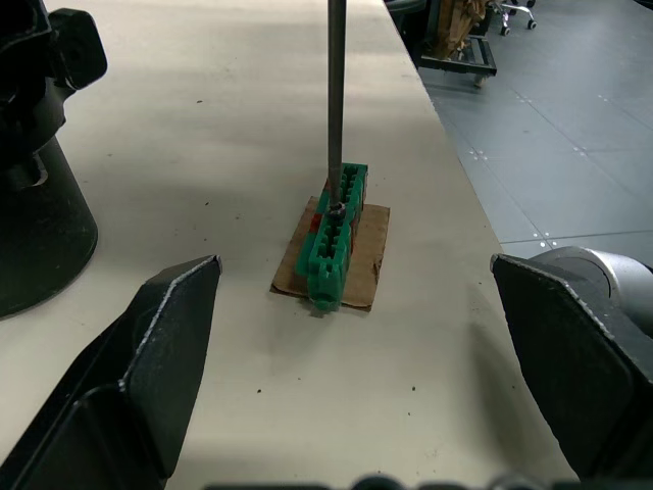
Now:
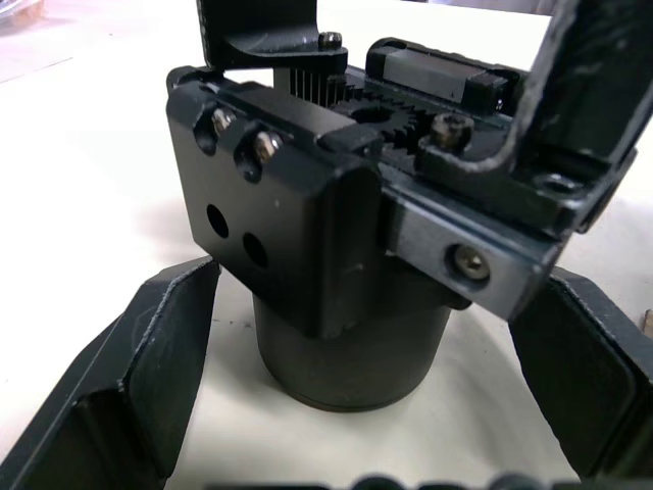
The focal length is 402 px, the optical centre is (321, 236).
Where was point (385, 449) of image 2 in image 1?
[43, 355]
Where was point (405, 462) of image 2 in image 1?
[62, 360]
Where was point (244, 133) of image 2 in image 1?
out of view
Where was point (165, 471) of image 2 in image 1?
on the gripper
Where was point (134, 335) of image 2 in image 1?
on the gripper
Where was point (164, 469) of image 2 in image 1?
on the gripper
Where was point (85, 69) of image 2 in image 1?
out of view
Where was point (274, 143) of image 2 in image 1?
out of view
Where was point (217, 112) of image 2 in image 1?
out of view
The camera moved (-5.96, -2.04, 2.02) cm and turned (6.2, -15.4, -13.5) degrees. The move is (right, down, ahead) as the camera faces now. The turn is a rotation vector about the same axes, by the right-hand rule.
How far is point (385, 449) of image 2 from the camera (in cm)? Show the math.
Match in image 1: (43, 355)
Lens distortion: small
With the camera's turn undone = (43, 355) rotated by (-6.2, 15.4, 13.5) degrees = (153, 334)
Parallax in x = 153 - 385 = -232 px
Pixels from centre = 153 - 321 = -168 px
Depth = (focal length * move right - pixels from centre * move ahead) / parallax = (402 * (-5.96) - (-168) * 2.02) / (-232) = (-2395.92 - (-339.36)) / (-232) = -2056.56 / (-232) = 8.9 cm
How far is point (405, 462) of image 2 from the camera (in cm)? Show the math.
Match in image 1: (62, 360)
Lens distortion: too large to triangulate
Depth: about 8.4 cm
